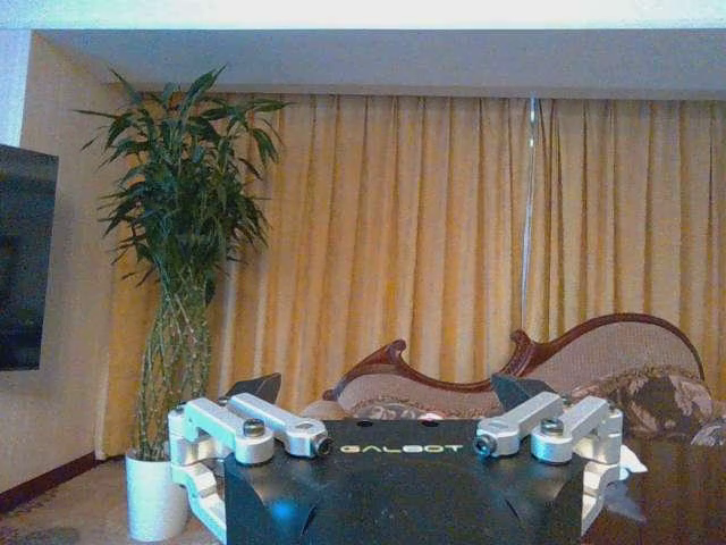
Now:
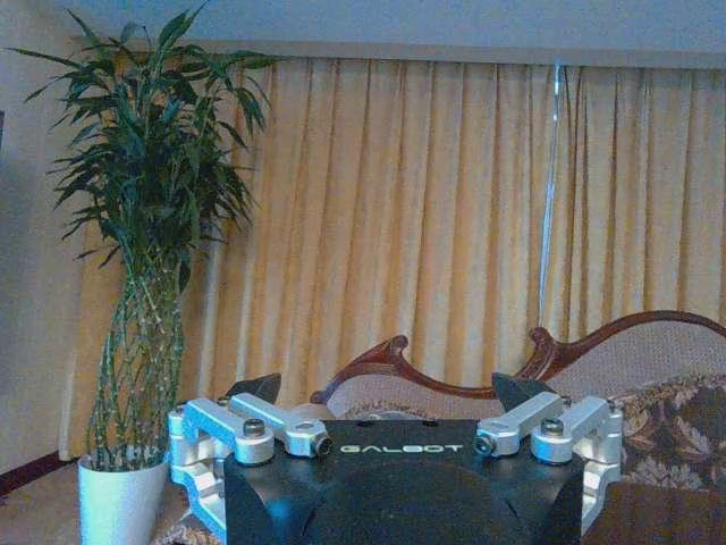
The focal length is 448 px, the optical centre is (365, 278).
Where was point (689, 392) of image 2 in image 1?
[641, 381]
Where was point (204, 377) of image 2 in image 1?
[225, 380]
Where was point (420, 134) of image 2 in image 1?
[413, 161]
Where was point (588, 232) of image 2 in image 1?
[563, 245]
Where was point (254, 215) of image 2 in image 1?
[269, 237]
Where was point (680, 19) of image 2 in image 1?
[631, 64]
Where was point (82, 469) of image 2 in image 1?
[130, 460]
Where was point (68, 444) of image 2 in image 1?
[103, 445]
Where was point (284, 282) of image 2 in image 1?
[294, 295]
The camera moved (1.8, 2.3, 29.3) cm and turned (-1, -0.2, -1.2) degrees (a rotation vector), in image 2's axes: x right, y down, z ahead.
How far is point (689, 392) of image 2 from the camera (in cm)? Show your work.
In image 1: (641, 381)
Lens distortion: small
With the camera's turn undone = (641, 381) rotated by (1, 0.2, 1.2) degrees = (640, 379)
Shift in x = 640 - 689 = -49 px
Pixels from centre = 640 - 365 = 275 px
Depth = (focal length * move right - pixels from centre * move ahead) / shift = (448 * 1.8 - 275 * 29.3) / (-49) = (806.4 - 8057.5) / (-49) = -7251.1 / (-49) = 148.0 cm
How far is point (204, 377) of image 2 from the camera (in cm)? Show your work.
In image 1: (225, 380)
Lens distortion: small
With the camera's turn undone = (225, 380) rotated by (1, 0.2, 1.2) degrees = (225, 369)
Shift in x = 225 - 204 = 21 px
Pixels from centre = 225 - 365 = -140 px
Depth = (focal length * move right - pixels from centre * move ahead) / shift = (448 * 1.8 - (-140) * 29.3) / 21 = (806.4 - (-4102)) / 21 = 4908.4 / 21 = 233.7 cm
